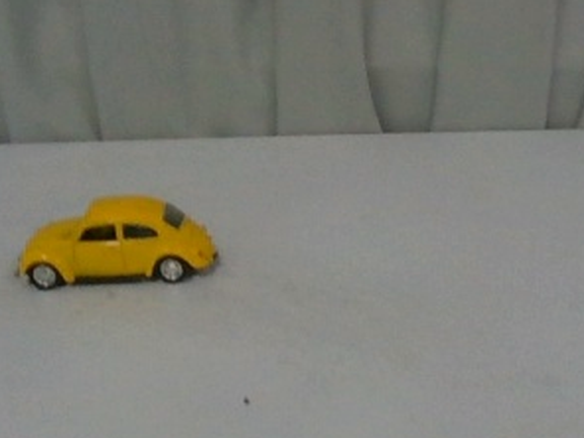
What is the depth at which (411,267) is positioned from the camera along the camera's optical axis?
1.719 ft

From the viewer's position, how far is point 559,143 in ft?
2.303

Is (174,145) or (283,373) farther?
(174,145)

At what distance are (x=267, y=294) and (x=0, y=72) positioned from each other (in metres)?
0.320

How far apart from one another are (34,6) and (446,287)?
394 millimetres

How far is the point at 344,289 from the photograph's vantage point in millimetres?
502

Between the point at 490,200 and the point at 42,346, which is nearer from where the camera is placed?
the point at 42,346

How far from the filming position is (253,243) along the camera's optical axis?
560 mm

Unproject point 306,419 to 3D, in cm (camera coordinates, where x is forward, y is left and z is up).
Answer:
(39.5, -0.8, -10.3)

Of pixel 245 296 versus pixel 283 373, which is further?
pixel 245 296

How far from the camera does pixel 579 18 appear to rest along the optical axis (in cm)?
65.9

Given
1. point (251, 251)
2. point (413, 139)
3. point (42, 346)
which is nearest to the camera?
point (42, 346)

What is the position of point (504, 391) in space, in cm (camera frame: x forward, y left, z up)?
(40.7, -11.3, -9.2)

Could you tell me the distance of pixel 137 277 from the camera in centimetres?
52.3

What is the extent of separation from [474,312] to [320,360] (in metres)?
0.105

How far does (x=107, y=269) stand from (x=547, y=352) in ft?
0.894

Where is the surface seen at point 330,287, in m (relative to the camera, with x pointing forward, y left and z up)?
(0.505, -0.025, -0.045)

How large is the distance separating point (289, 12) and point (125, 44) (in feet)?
0.436

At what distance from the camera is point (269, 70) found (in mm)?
666

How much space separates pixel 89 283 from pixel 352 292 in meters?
0.172

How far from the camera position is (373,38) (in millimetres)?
662

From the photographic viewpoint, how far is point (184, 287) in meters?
0.510

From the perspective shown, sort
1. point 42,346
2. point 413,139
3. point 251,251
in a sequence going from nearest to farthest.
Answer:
point 42,346, point 251,251, point 413,139
